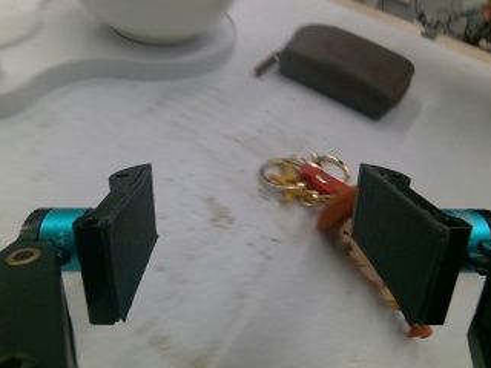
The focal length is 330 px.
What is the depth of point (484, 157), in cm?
26.5
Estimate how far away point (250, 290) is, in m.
0.15
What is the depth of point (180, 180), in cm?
19.1
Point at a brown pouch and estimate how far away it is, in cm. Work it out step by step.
Position in the image: (330, 59)
Edge pixels: (291, 40), (403, 95)
Apparent size = √((403 - 291)² + (95 - 40)²) = 125 px
Real size ≈ 10.3 cm
Distance from the camera = focal length × real size / apparent size = 330 × 10.3 / 125 = 27.2 cm
